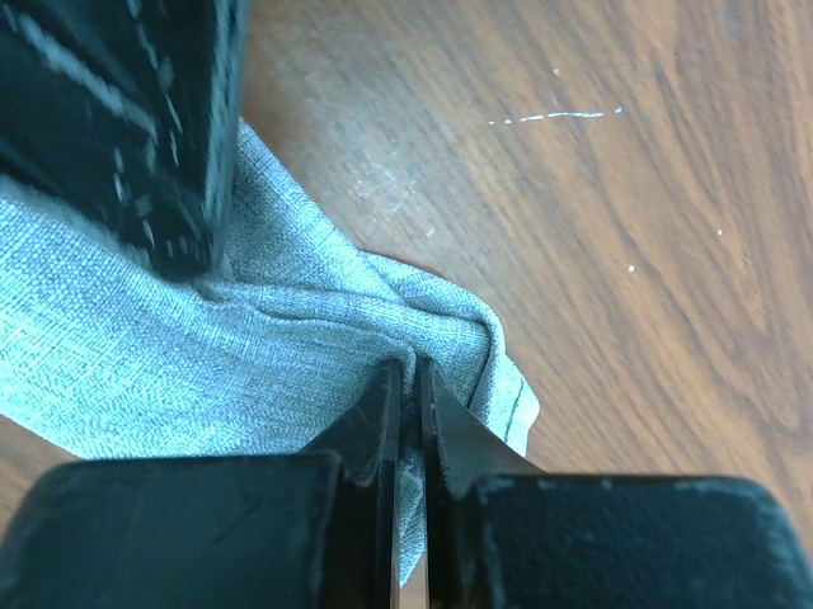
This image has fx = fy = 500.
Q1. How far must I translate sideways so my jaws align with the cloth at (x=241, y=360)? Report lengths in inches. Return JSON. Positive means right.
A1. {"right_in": -1.8}

